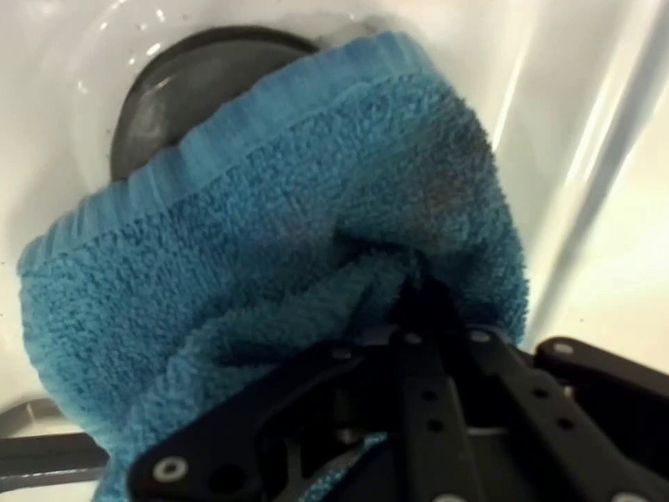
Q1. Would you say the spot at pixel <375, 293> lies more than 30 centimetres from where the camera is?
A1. Nope.

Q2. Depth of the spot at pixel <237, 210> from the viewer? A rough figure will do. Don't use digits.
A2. Thirteen centimetres.

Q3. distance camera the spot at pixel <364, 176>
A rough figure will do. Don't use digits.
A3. Thirteen centimetres.

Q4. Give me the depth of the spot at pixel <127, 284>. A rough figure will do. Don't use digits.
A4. Thirteen centimetres.

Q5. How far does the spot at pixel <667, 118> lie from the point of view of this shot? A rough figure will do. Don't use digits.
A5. Seventeen centimetres.

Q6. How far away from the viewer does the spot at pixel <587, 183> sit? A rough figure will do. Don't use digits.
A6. Nineteen centimetres.

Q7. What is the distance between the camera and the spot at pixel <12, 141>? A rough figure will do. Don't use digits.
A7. Fifteen centimetres.

